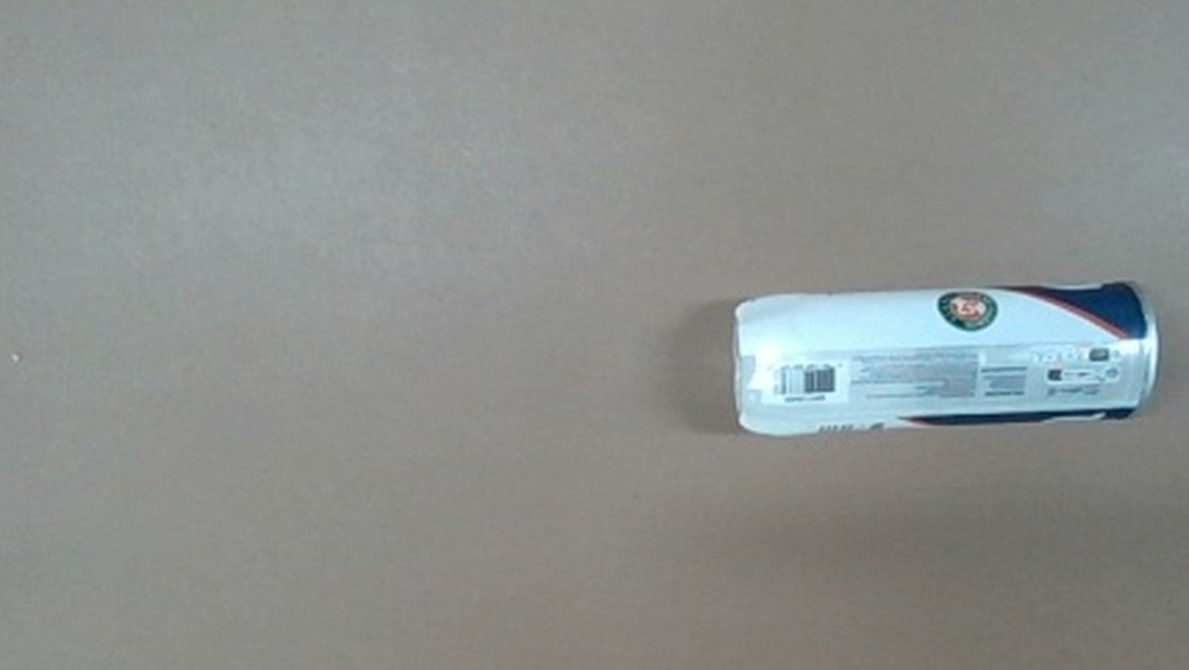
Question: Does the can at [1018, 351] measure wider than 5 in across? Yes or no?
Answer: No

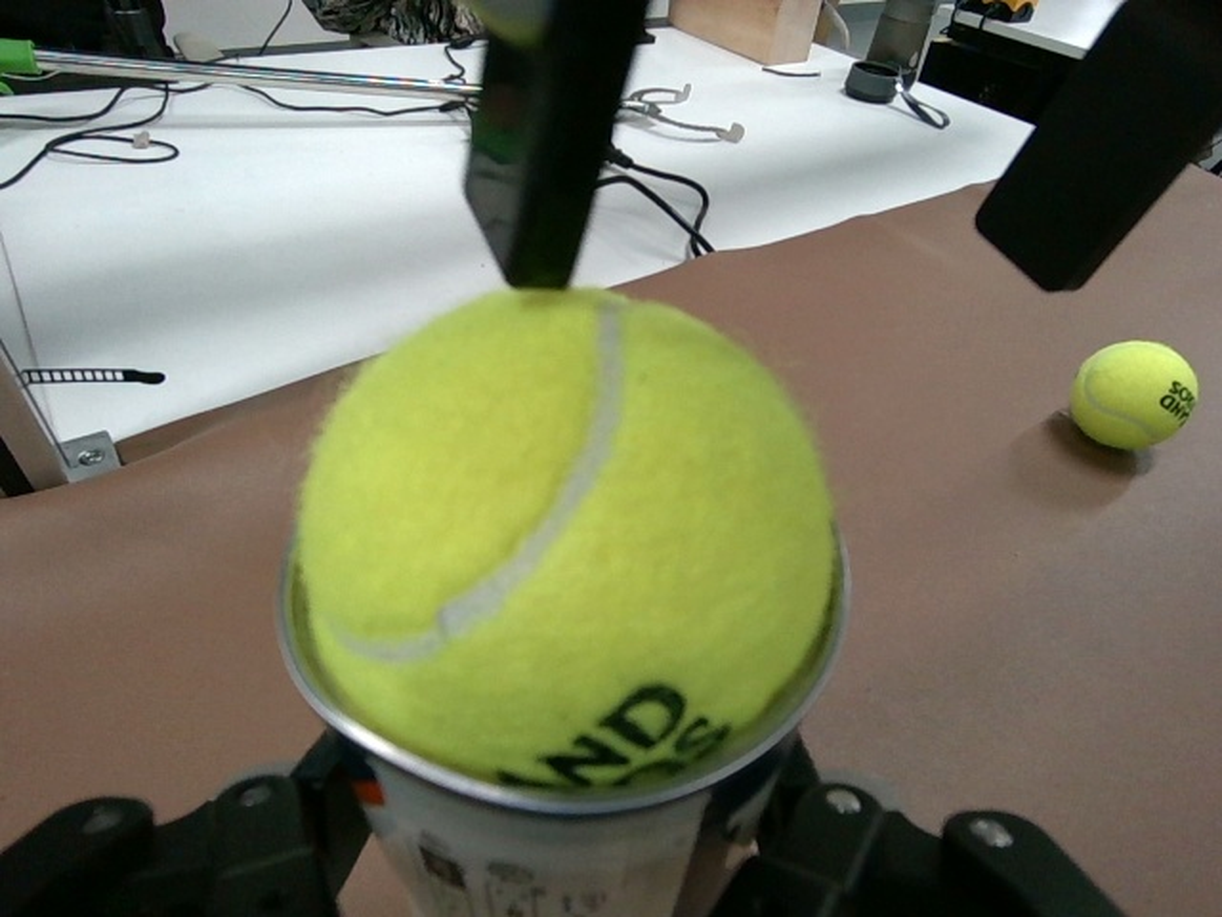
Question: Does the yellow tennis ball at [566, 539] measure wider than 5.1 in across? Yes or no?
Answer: No

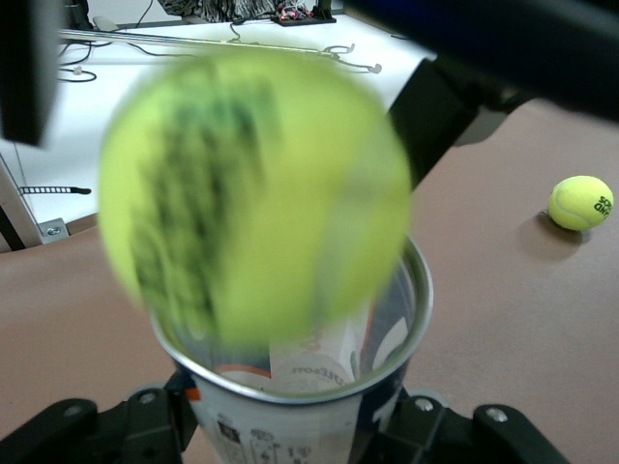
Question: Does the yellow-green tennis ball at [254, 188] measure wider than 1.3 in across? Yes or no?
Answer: Yes

